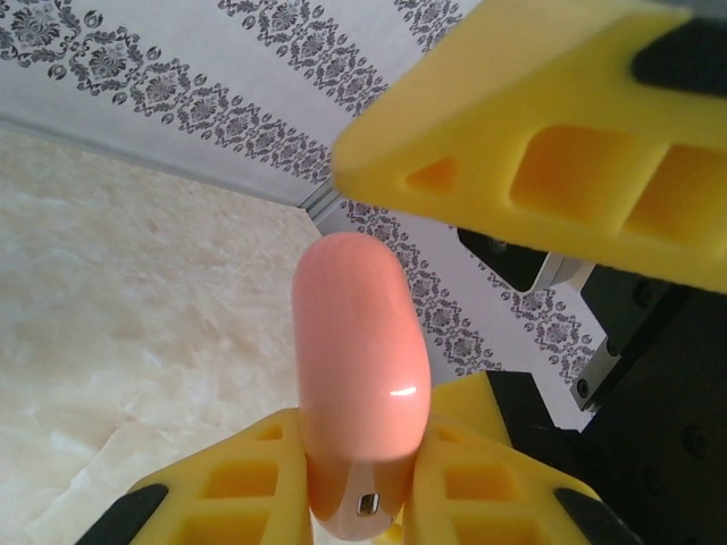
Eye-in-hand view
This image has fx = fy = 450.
### Next: the pink case near (398, 392) or the spot at pixel (193, 362), which is closer to the camera?
1) the pink case near (398, 392)
2) the spot at pixel (193, 362)
1) the pink case near (398, 392)

### Estimate depth: the spot at pixel (106, 494).
1) 71.6 cm
2) 41.2 cm
3) 23.7 cm
3) 23.7 cm

### Between the spot at pixel (193, 362) and the pink case near (398, 392), how far is it?
1) 31.5 cm
2) 16.0 cm
3) 62.2 cm
4) 8.1 cm
1) 31.5 cm

### Work out how far the spot at pixel (524, 427) is from the camera's viewpoint.
1) 12.7 cm
2) 47.1 cm
3) 91.0 cm
4) 24.4 cm
1) 12.7 cm

### From the viewpoint of this shot, is the spot at pixel (164, 248) under 60 cm away?
1) Yes
2) No
1) Yes

